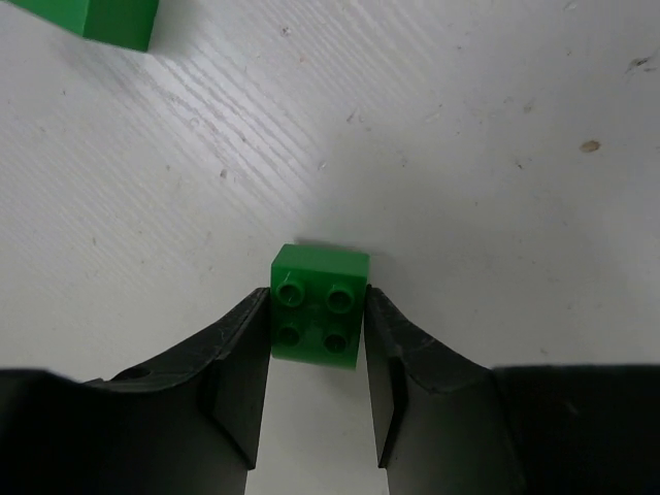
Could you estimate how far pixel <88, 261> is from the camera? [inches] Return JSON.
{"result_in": 6.6}
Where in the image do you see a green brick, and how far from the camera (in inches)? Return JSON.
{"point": [320, 294], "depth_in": 5.2}
